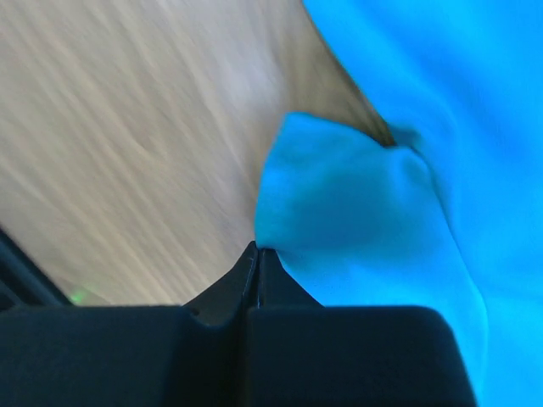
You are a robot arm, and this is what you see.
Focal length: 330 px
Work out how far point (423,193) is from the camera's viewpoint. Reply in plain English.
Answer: The range from the camera to point (423,193) is 12.7 cm.
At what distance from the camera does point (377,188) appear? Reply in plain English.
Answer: The scene depth at point (377,188) is 12.6 cm.
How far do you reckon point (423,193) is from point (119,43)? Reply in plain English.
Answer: Measured in 3D, the distance from point (423,193) to point (119,43) is 12.6 cm.
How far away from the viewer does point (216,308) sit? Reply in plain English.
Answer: As far as I can tell, point (216,308) is 7.8 cm from the camera.
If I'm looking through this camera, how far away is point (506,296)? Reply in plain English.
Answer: Point (506,296) has a depth from the camera of 14.6 cm.
